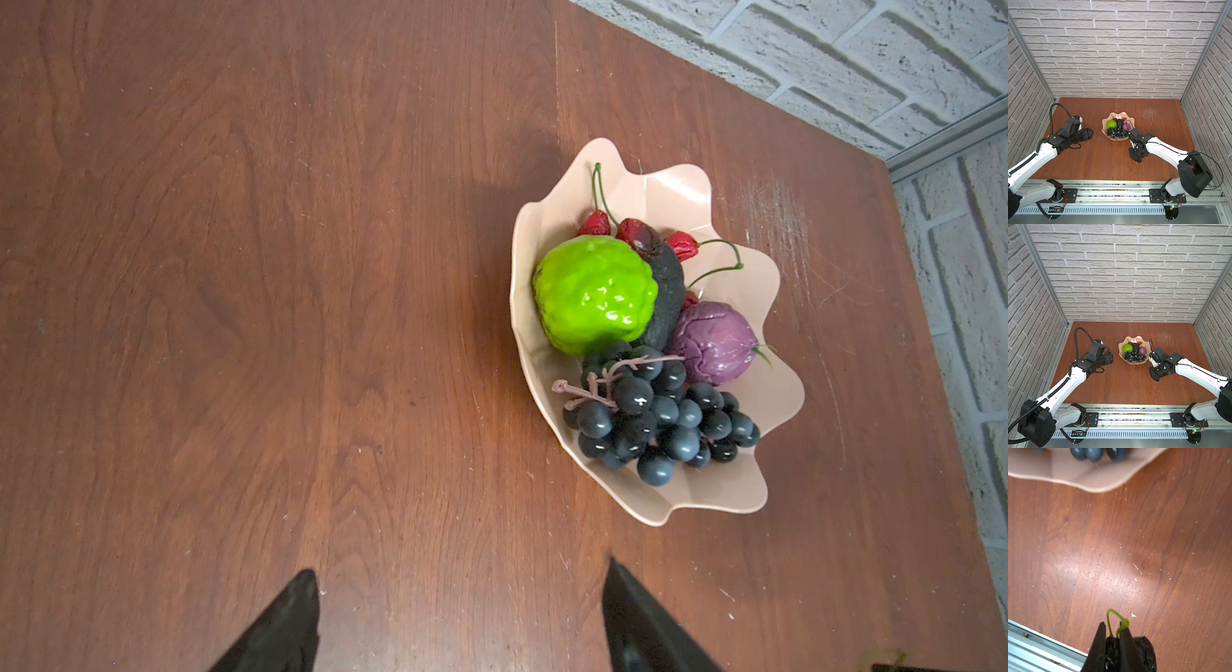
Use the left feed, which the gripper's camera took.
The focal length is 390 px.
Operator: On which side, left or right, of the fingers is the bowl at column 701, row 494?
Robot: Right
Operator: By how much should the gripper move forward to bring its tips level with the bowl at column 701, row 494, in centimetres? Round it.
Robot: Roughly 13cm
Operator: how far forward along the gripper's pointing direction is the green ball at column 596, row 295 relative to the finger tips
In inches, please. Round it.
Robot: Roughly 7in
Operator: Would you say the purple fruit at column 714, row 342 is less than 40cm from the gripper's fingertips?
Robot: Yes
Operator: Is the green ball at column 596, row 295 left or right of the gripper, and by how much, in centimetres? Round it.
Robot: Right by 9cm
